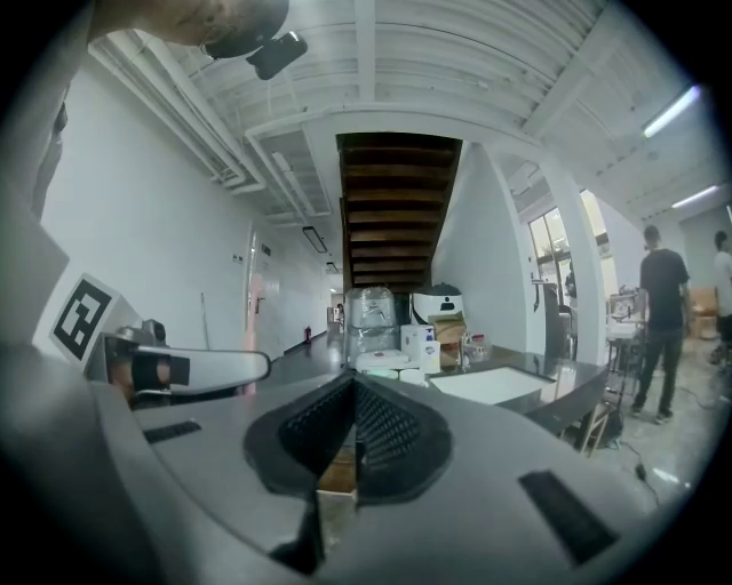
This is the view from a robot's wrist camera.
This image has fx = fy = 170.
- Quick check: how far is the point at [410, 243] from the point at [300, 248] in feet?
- 8.0ft.
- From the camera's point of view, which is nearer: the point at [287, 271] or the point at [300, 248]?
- The point at [287, 271].
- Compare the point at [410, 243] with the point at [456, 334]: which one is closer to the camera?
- The point at [456, 334].
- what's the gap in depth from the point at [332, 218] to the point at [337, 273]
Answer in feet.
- 2.6ft.
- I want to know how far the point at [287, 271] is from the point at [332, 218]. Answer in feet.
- 4.2ft.
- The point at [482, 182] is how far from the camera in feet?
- 4.3ft.
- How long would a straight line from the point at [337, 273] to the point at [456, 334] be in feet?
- 9.1ft.
